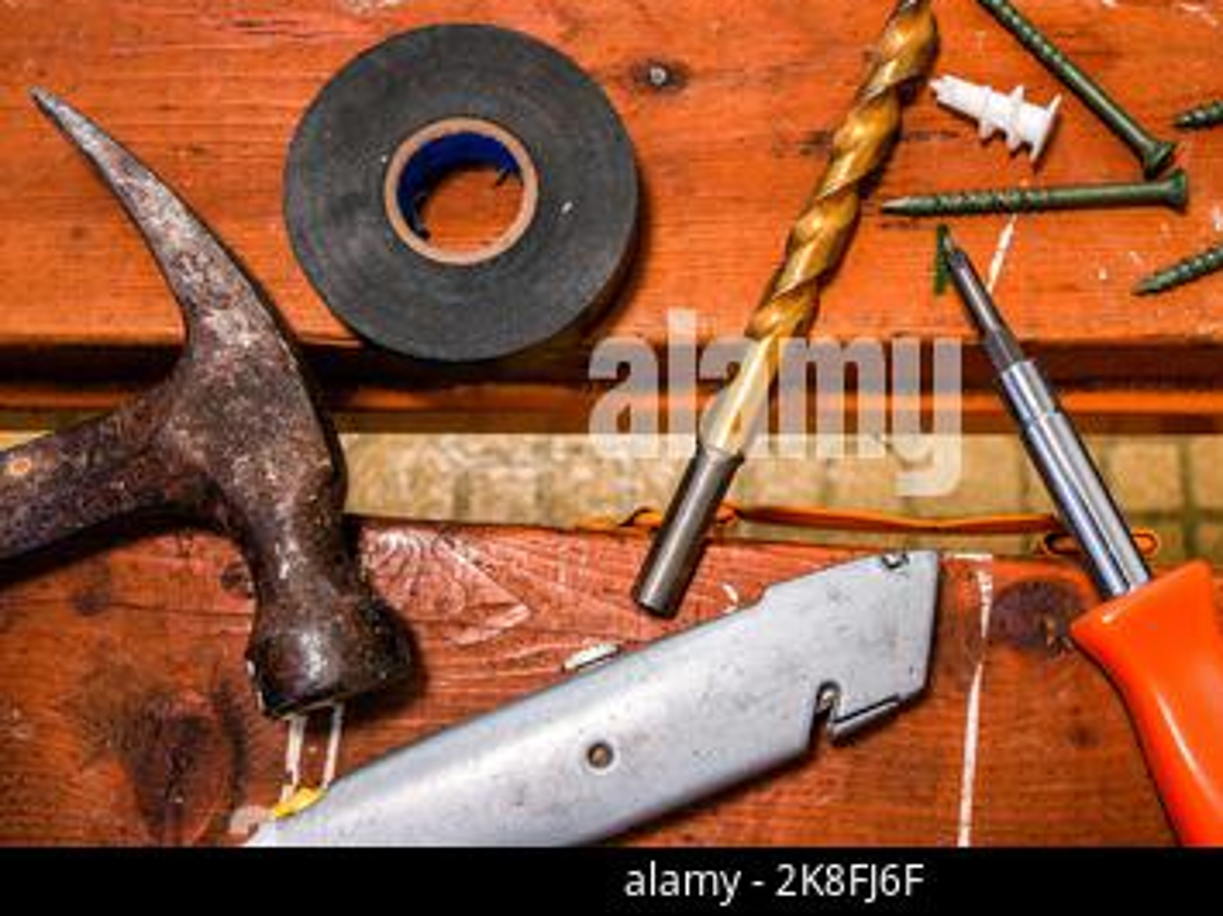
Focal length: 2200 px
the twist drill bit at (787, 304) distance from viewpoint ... 0.419 m.
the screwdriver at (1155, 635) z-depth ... 0.395 m.
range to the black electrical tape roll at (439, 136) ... 0.416 m.
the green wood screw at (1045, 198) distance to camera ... 0.428 m.
